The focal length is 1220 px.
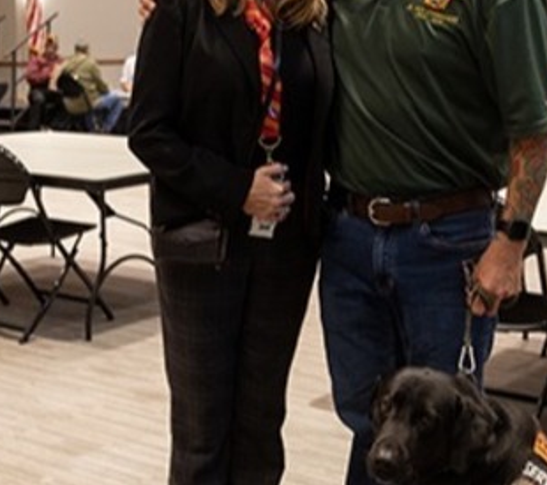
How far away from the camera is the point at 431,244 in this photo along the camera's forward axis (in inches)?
93.1

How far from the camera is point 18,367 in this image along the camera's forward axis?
4.70m

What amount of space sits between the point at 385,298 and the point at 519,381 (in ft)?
7.47

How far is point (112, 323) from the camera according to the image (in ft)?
17.6

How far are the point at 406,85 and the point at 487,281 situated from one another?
1.31 ft

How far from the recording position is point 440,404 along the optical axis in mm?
2053

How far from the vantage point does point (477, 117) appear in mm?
2340

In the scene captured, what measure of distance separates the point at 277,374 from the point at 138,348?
8.27 feet

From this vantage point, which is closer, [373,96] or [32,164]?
[373,96]

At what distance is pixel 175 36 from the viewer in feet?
7.62

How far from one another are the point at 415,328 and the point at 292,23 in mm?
640

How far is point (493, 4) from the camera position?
2216 mm

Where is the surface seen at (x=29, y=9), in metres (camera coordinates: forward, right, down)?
(13.49, -2.72, -2.60)

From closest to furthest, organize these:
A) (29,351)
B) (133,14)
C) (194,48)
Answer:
(194,48) < (29,351) < (133,14)

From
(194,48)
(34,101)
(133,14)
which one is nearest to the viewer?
(194,48)

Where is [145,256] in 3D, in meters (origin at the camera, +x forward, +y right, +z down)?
(6.51, -0.69, 0.08)

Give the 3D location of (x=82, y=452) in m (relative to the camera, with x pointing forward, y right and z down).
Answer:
(3.81, -0.60, 0.66)

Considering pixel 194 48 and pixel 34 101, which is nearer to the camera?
pixel 194 48

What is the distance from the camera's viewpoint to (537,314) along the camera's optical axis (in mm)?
3914

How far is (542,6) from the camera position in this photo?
7.38 feet

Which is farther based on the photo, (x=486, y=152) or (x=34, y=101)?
(x=34, y=101)

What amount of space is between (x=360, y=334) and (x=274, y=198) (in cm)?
36

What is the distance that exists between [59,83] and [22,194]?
283 inches
